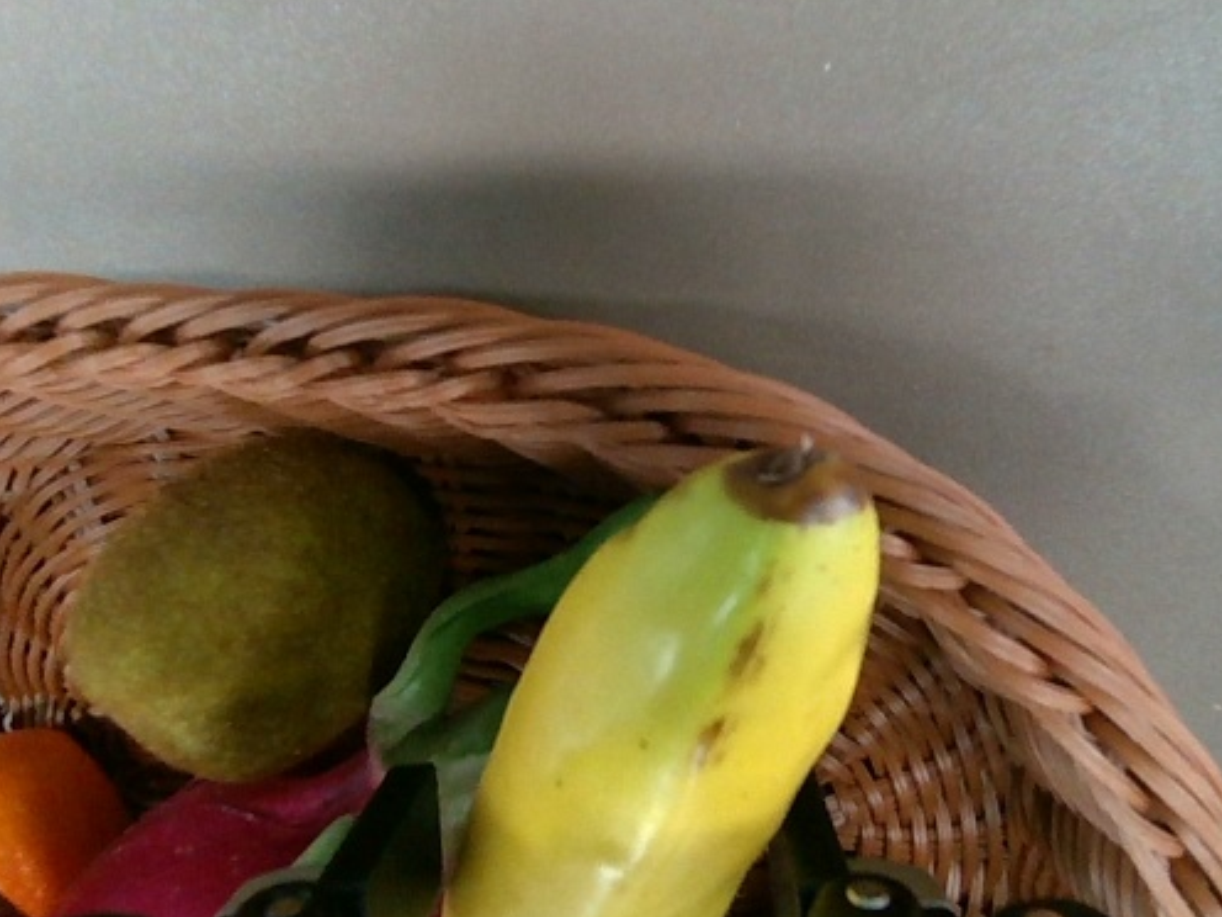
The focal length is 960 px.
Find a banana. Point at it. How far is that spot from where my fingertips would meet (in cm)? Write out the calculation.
Where the fingertips would meet: at (601, 807), depth ≈ 16.4 cm
Banana: at (688, 684), depth ≈ 10.2 cm
Forward = object depth − fingertip depth = 10.2 − 16.4 = -6.2 cm
Right of the fingertips ≈ 1.3 cm
Down from the fingertips ≈ -3.6 cm
Total distance = √(forward² + right² + down²) = √((-6.2)² + 1.3² + (-3.6)²) = 7.3 cm
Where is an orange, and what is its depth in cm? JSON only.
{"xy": [30, 802], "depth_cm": 20.7}
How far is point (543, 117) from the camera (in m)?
0.189
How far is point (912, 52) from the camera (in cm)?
16.8
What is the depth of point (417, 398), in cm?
14.6
